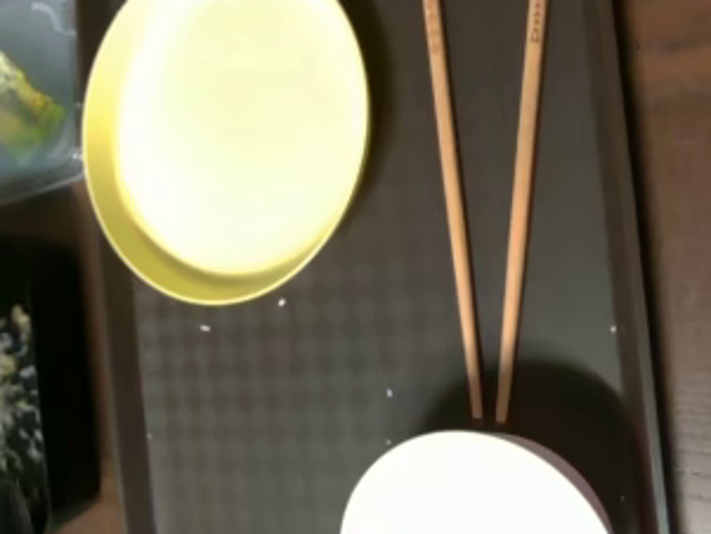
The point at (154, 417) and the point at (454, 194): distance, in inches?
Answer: 8.8 inches
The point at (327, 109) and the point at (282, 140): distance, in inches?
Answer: 1.2 inches
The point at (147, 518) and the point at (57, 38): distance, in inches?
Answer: 11.5 inches
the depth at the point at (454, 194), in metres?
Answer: 0.349 metres
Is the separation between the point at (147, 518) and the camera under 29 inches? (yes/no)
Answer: Yes
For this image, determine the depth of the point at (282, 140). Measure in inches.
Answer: 15.6 inches
